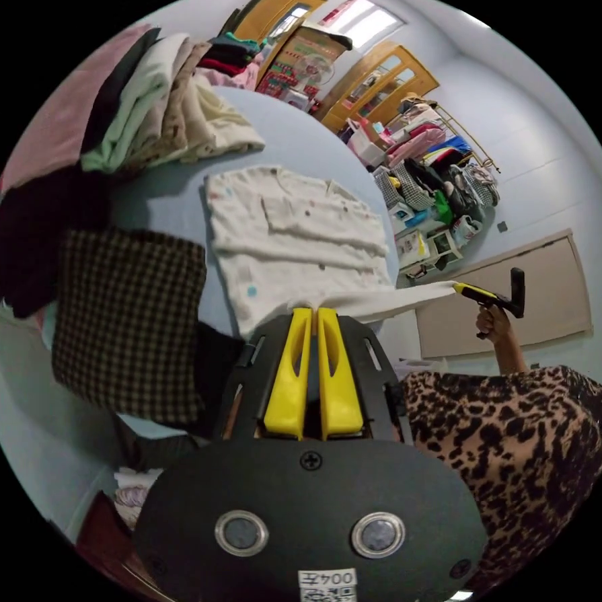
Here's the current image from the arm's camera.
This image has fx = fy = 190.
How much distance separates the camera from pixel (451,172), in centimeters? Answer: 138.4 cm or so.
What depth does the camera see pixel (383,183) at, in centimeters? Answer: Pixel (383,183) sits about 156.7 cm away.
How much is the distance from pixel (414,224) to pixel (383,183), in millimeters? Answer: That's roughly 550 mm.
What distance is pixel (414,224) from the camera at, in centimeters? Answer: It's about 173.9 cm away.
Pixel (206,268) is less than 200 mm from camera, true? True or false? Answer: false
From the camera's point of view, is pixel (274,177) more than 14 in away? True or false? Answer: true
